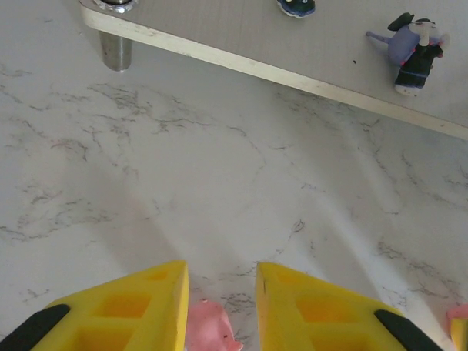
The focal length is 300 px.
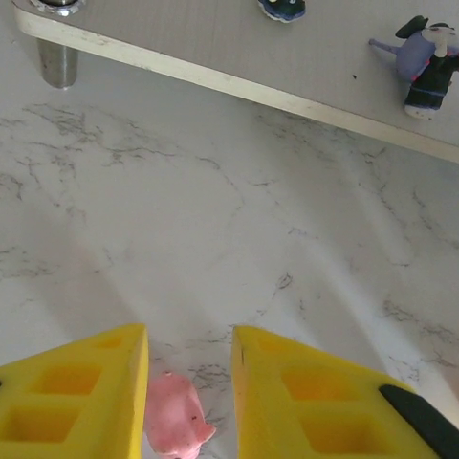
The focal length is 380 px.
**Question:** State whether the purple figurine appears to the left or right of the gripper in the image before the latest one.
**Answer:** right

